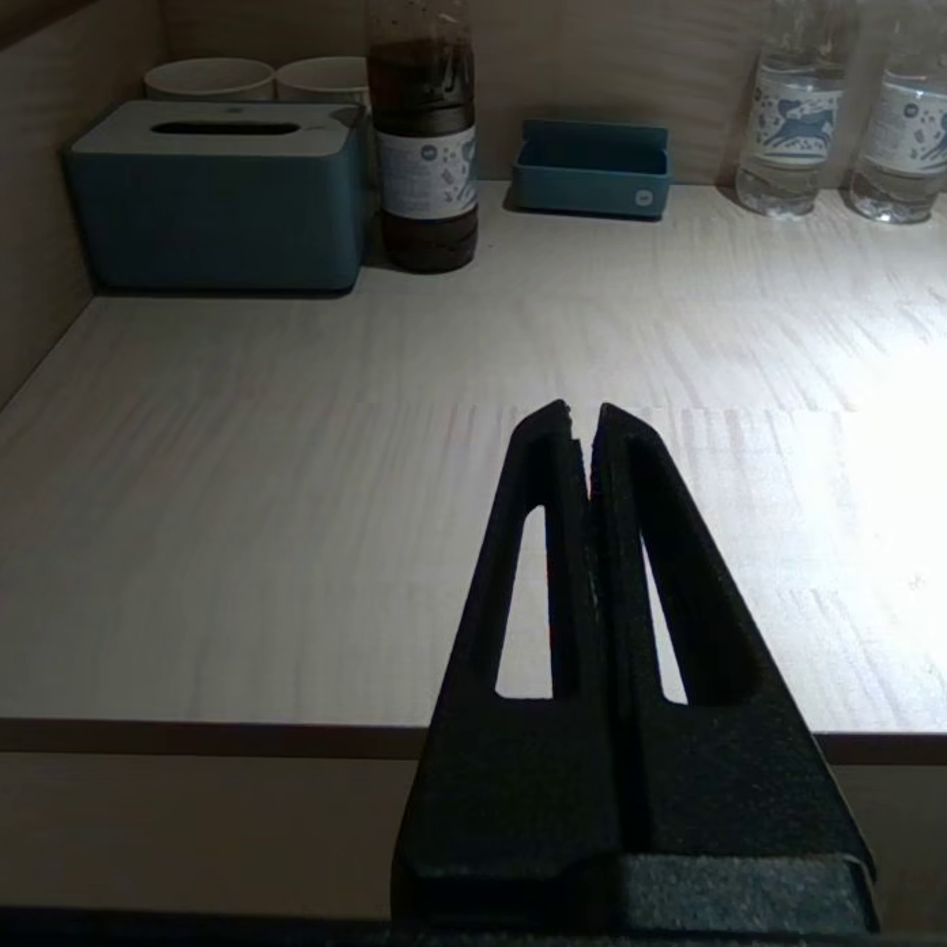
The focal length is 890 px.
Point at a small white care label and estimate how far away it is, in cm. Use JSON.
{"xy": [425, 162], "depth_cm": 54.2}
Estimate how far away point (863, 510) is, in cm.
40.7
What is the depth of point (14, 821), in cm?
34.4
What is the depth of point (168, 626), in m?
0.345
